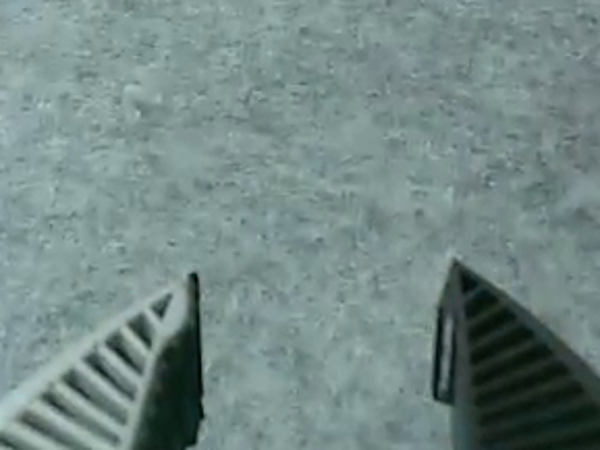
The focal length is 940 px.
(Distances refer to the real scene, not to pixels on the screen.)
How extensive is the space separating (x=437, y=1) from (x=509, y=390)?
0.792 feet

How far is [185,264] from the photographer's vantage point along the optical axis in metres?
0.242

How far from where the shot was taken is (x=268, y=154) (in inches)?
10.58

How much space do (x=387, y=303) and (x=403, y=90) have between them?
83 mm

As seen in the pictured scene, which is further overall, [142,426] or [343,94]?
[343,94]

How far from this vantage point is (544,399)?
99mm

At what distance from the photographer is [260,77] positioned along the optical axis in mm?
290

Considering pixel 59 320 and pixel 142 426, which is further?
pixel 59 320

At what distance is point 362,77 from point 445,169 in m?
0.044

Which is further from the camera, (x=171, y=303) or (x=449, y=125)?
(x=449, y=125)

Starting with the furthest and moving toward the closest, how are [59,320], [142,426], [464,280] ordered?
1. [59,320]
2. [464,280]
3. [142,426]

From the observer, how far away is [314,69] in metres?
0.295

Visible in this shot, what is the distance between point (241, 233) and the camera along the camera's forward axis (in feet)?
0.815

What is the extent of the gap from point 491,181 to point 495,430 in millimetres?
180

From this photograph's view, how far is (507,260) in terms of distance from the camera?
25.1 cm

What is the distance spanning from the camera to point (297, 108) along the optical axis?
282 millimetres

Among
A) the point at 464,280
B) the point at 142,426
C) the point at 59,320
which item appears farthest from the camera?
the point at 59,320

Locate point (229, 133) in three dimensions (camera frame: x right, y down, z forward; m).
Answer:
(-0.021, -0.027, 0.273)

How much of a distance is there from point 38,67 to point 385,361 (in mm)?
144

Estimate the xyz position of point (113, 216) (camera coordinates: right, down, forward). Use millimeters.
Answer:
(-50, -2, 250)

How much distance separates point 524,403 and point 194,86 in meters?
0.205

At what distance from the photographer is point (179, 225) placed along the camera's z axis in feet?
0.820

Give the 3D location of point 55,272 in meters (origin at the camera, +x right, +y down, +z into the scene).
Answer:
(-0.062, 0.012, 0.239)
